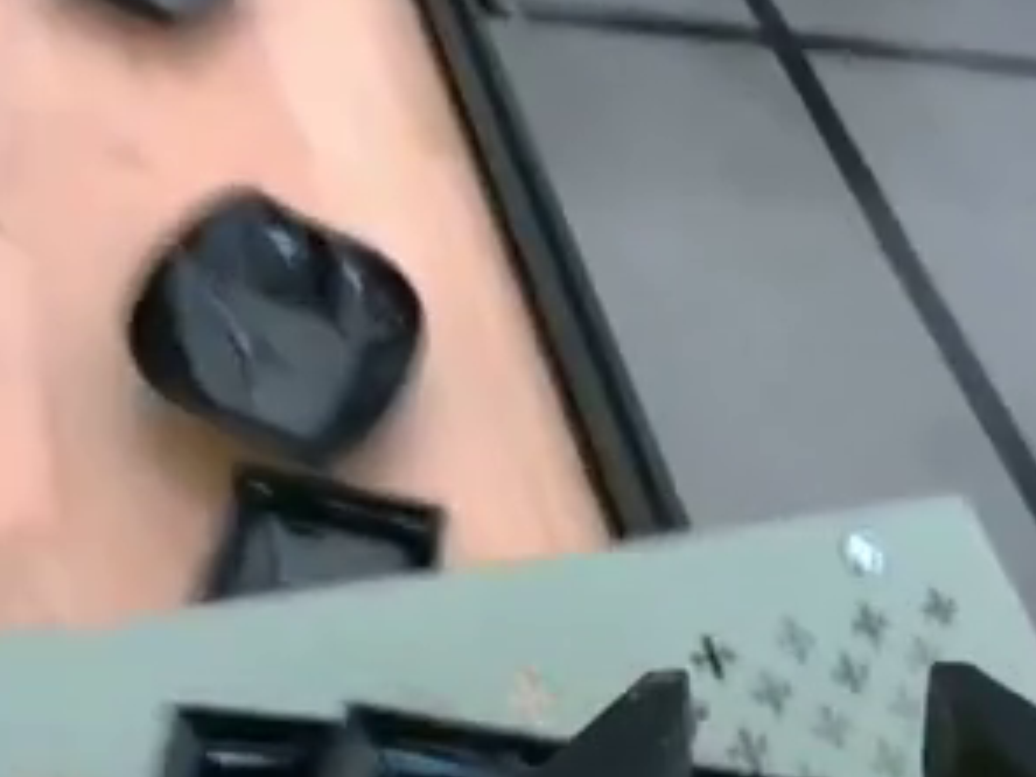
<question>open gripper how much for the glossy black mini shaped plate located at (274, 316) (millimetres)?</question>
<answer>81 mm.</answer>
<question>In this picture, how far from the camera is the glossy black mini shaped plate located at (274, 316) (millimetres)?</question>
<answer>350 mm.</answer>
